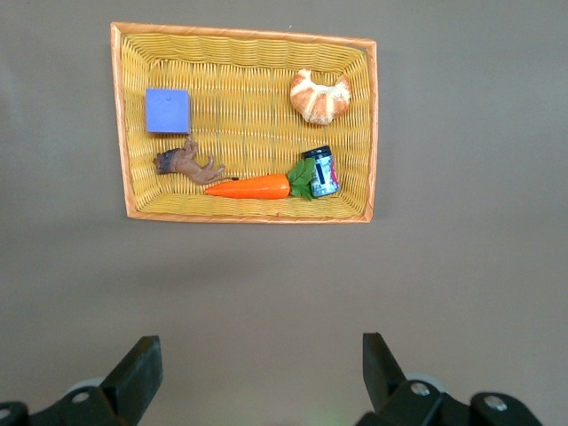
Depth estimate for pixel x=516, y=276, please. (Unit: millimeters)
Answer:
About 676 mm.
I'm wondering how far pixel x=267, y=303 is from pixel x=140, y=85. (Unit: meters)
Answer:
The distance is about 0.43 m.
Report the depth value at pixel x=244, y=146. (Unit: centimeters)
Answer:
Somewhere near 59 cm.
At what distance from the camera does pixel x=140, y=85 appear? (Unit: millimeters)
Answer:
Pixel x=140, y=85 sits about 532 mm away.
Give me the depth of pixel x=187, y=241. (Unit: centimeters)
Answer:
Maybe 61 cm.
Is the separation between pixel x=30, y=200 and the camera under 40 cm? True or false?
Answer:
False
